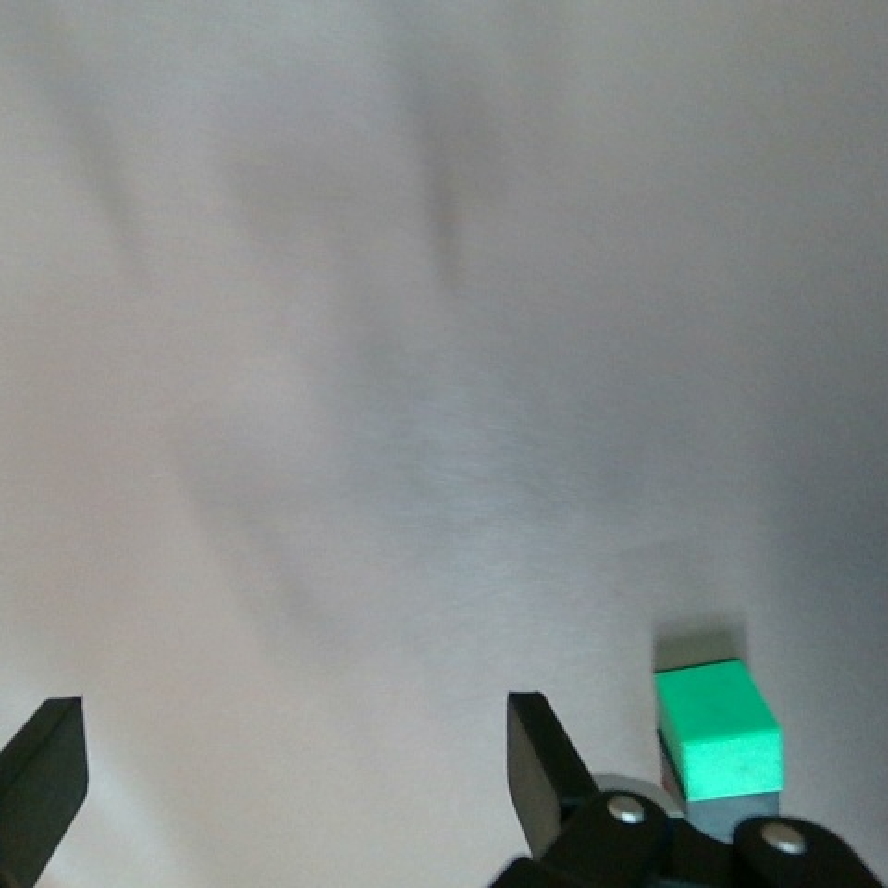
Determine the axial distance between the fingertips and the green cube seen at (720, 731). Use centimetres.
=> About 8.9 centimetres, forward only.
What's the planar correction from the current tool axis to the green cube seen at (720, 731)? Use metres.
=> Move the gripper 0.149 metres right and 0.056 metres down.
